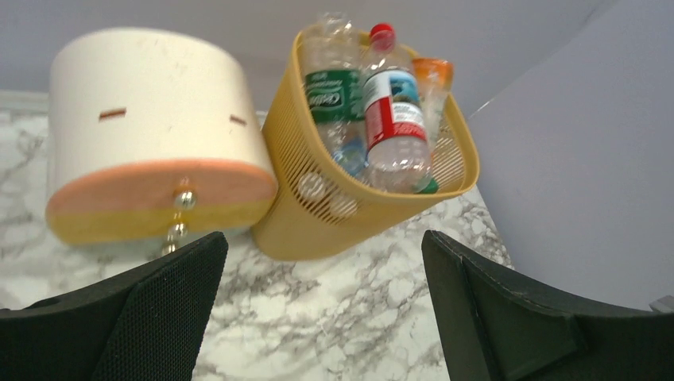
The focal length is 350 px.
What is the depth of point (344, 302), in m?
0.60
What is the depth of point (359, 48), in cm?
39.7
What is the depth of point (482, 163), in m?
0.99
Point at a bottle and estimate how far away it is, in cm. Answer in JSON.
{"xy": [399, 152], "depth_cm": 33.3}
